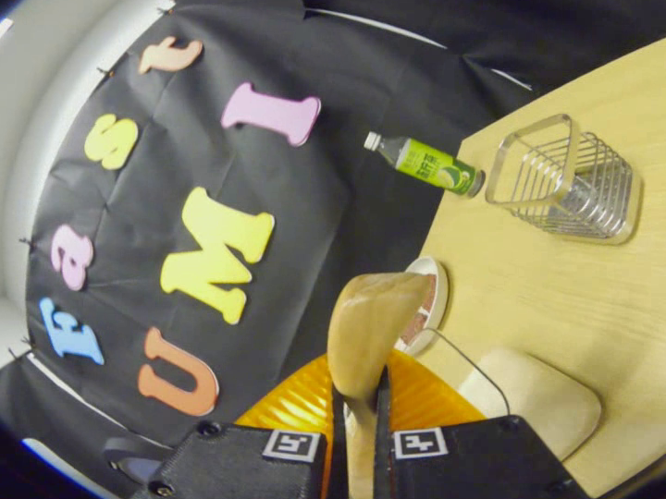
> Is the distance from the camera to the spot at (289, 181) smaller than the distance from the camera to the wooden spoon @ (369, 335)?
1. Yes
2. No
2.
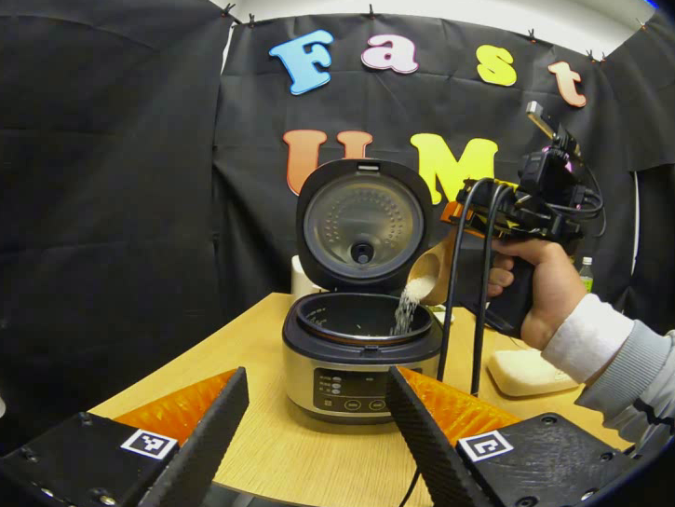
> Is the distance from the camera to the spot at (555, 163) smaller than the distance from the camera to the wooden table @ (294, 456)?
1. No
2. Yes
2.
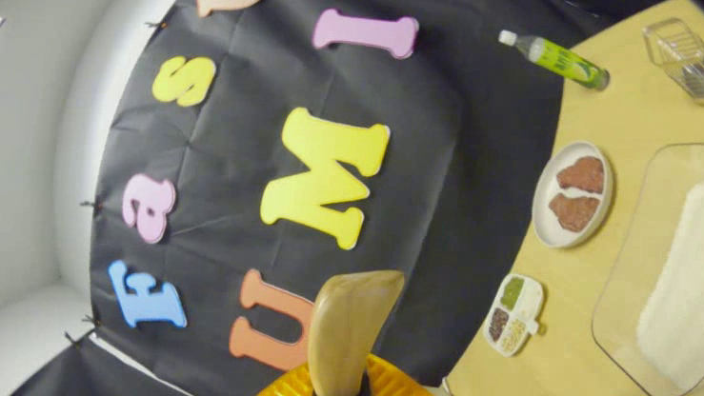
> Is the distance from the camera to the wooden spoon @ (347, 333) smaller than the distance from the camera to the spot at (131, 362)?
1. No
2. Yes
2.
